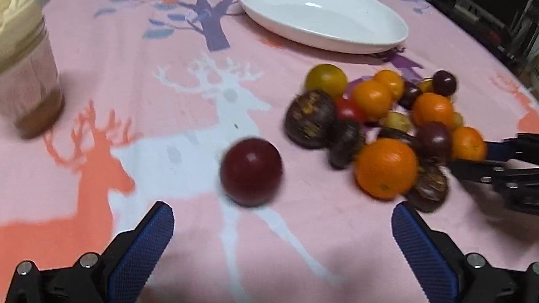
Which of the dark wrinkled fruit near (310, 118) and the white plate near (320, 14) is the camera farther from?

The white plate

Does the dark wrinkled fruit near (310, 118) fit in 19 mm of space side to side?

No

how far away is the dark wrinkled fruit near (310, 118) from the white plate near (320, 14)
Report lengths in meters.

0.258 m

